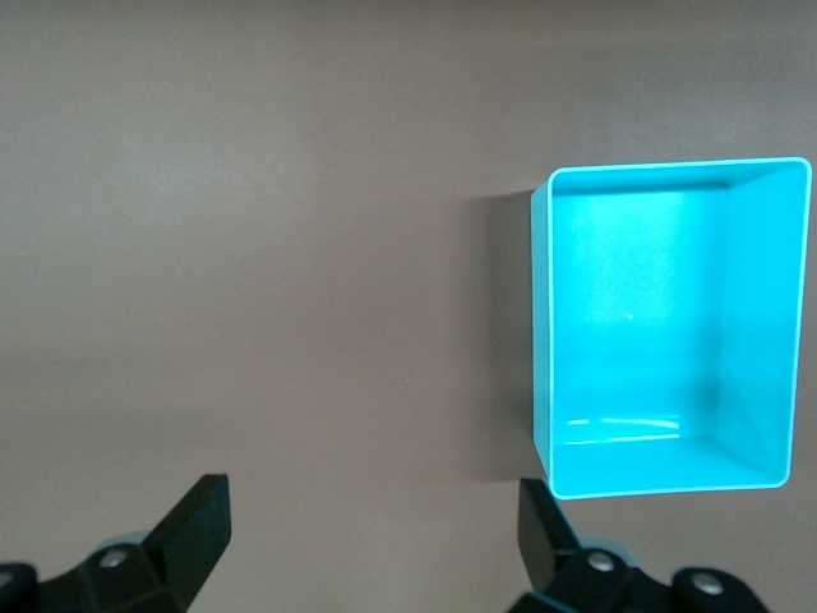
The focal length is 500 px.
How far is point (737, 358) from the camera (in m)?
0.539
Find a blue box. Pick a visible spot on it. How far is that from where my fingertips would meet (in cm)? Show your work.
Where the fingertips would meet: pixel (378, 488), depth ≈ 16.4 cm
Blue box: pixel (670, 264), depth ≈ 55.3 cm
Ahead = object depth − fingertip depth = 55.3 − 16.4 = 38.9 cm
Right of the fingertips ≈ 30.3 cm
Down from the fingertips ≈ -10.9 cm
Straight-line distance = √(ahead² + right² + down²) = √(38.9² + 30.3² + (-10.9)²) = 50.5 cm
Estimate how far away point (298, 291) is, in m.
0.554
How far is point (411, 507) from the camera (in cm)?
59.3
